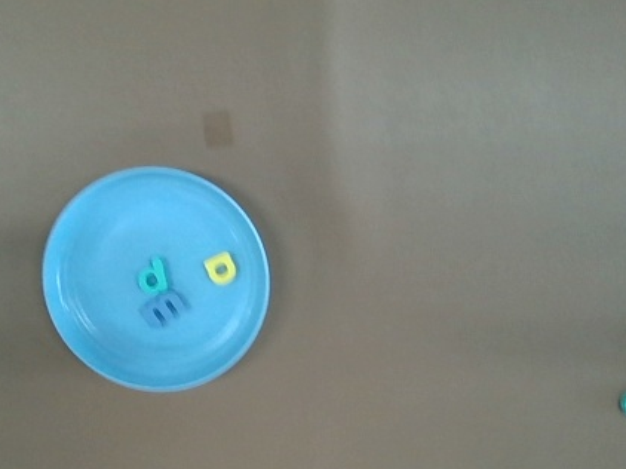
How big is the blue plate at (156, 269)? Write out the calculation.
Physical size ≈ 19.9 cm
Edge pixels: (75, 197), (237, 360)
Apparent size = √((237 - 75)² + (360 - 197)²) = 230 px
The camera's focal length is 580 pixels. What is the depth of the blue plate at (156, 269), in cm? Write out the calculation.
Distance = focal length · physical size / apparent size = 580 · 19.9 / 230 = 50.2 cm
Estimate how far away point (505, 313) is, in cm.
52.2
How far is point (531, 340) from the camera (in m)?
0.53
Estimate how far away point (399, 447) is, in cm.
55.4
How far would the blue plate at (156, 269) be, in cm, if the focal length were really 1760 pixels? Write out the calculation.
Distance = focal length · physical size / apparent size = 1760 · 19.9 / 230 = 152.3 cm
